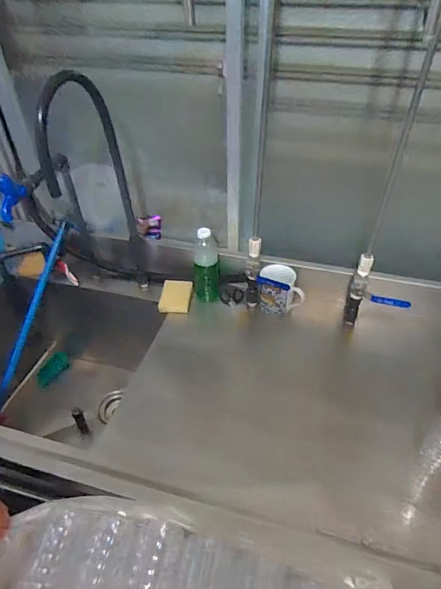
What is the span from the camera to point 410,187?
106.2 centimetres

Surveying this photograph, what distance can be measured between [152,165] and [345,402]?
817mm

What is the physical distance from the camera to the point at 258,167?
97.2 centimetres

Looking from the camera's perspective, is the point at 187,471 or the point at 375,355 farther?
the point at 375,355

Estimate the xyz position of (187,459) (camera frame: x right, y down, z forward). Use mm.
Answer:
(-71, 358, 859)

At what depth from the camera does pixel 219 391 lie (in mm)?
933

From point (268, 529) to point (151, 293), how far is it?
2.179 ft

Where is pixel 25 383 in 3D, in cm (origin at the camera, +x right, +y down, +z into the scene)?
(-60.5, 27.7, 122.7)

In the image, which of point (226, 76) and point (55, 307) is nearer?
point (226, 76)

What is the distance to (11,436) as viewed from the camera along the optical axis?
29.99 inches

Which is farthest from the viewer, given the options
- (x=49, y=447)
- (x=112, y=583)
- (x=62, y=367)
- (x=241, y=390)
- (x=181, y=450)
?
(x=62, y=367)

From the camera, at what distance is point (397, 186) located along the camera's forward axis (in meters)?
1.069

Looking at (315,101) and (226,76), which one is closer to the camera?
(226,76)

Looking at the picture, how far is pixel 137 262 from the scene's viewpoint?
1.074 m

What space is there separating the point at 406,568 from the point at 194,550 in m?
0.304

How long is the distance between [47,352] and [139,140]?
2.419 ft

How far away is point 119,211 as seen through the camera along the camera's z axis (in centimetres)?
106.9

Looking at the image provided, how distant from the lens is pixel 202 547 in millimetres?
502

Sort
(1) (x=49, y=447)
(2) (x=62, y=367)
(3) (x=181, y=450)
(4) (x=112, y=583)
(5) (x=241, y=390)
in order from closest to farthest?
(4) (x=112, y=583), (1) (x=49, y=447), (3) (x=181, y=450), (5) (x=241, y=390), (2) (x=62, y=367)

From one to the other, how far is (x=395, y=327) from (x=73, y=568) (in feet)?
2.800

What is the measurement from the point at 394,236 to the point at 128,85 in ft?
2.601

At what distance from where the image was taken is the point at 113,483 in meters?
0.815

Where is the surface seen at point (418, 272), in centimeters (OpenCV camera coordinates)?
(53.6, -6.1, 107.2)
